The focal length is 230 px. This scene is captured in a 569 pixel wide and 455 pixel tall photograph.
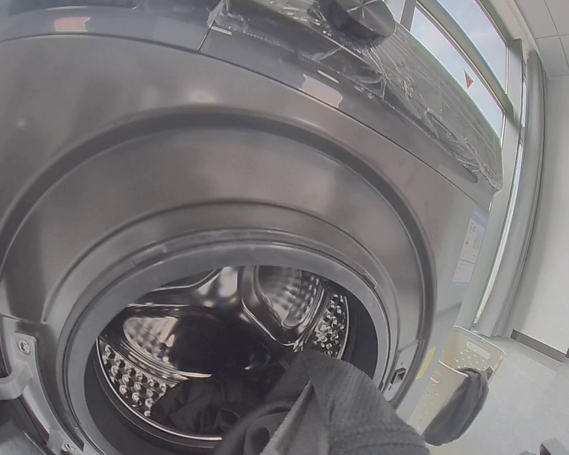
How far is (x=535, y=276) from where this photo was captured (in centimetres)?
118.7

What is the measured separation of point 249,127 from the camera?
13.2cm

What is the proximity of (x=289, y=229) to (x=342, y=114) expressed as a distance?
86mm

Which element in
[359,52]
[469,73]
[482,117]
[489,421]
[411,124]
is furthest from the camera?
[469,73]

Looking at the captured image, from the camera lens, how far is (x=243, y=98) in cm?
12.3

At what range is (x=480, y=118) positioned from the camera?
0.209m

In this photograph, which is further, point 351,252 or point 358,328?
point 358,328

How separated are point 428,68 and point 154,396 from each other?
63.8 cm

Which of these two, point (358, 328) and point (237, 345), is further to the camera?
point (237, 345)

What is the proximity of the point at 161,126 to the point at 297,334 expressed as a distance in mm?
540

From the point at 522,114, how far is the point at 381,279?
2.592 meters

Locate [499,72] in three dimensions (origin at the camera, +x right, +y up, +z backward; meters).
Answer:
(1.693, 1.414, -1.171)

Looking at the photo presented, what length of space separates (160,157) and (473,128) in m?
0.301

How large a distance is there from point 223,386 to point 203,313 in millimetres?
148

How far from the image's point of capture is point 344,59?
131 millimetres

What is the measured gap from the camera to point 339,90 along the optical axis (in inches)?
5.41

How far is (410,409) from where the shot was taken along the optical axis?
266 mm

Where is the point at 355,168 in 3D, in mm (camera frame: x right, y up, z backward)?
(50, 44, -159)

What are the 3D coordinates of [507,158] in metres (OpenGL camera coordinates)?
(1.769, 0.644, -1.281)

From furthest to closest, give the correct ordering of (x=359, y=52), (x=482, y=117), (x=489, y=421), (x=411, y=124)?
1. (x=489, y=421)
2. (x=482, y=117)
3. (x=411, y=124)
4. (x=359, y=52)

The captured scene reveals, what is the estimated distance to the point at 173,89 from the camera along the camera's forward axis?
111 mm

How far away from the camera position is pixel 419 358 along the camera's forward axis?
240 mm

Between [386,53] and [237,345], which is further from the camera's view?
[237,345]
